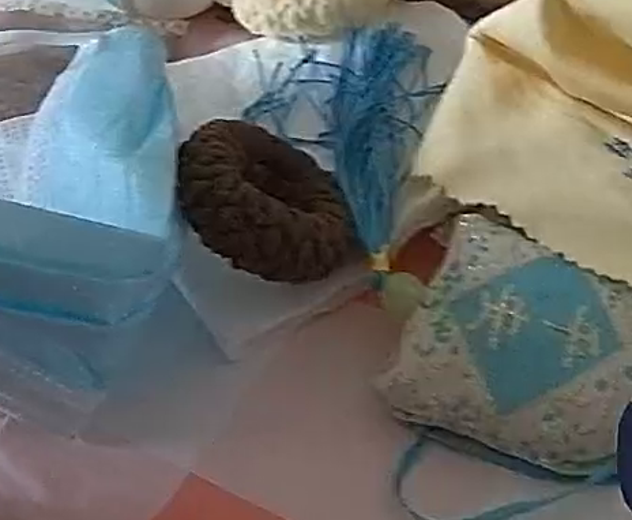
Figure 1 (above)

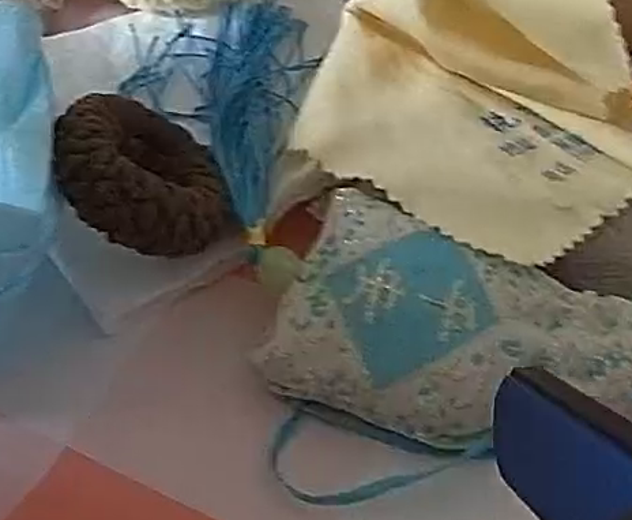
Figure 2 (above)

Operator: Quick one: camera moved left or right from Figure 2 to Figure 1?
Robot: Left
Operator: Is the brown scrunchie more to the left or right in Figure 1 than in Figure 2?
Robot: Right
